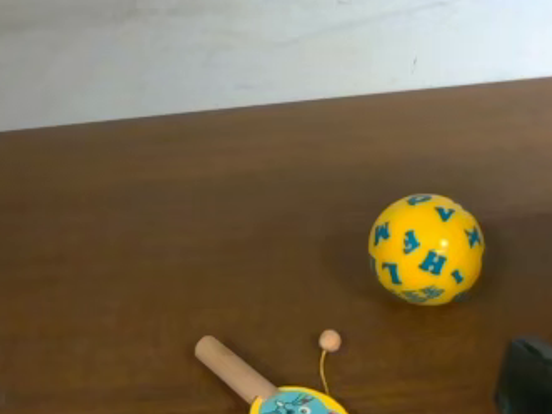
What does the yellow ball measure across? about 7 cm
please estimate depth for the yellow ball about 31 cm
